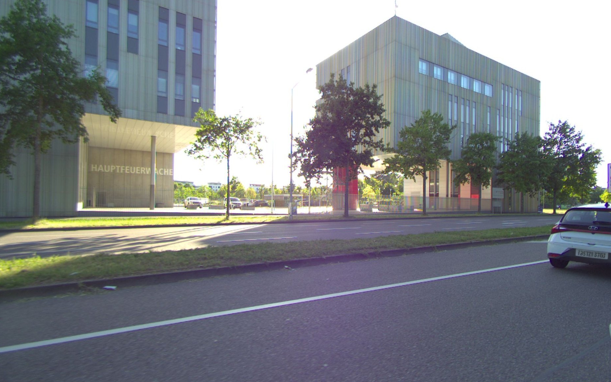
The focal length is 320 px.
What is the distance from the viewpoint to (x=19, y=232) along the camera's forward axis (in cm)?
1375

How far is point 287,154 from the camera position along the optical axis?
25541 millimetres

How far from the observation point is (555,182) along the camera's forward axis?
47.5m

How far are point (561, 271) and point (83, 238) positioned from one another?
13507 mm

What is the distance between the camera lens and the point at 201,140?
20764mm

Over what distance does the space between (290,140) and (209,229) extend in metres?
11.3

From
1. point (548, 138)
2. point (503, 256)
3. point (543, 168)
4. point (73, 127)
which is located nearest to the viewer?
point (503, 256)

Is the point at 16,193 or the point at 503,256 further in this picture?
the point at 16,193

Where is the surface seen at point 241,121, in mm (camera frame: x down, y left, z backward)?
(-4428, 4259, -21776)

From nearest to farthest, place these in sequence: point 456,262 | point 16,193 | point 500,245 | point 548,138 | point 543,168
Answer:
1. point 456,262
2. point 500,245
3. point 16,193
4. point 543,168
5. point 548,138

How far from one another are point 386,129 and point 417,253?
1351 inches

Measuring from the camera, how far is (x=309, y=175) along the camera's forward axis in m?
28.0

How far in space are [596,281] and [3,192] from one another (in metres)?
29.0

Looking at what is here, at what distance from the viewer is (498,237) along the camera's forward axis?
1083 centimetres

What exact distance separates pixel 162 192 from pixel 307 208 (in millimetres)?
20759

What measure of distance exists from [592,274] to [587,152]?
5425 centimetres

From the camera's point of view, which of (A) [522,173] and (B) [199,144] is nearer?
(B) [199,144]

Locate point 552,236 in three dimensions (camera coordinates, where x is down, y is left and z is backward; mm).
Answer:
(849, -4836, -6273)

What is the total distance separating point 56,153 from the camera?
22.5 meters

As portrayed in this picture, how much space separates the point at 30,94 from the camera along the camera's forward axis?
17.5m

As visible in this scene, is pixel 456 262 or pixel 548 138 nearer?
pixel 456 262

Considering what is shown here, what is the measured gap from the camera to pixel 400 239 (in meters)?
9.22

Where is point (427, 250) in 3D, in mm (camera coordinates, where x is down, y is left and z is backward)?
(1536, -3292, -8676)
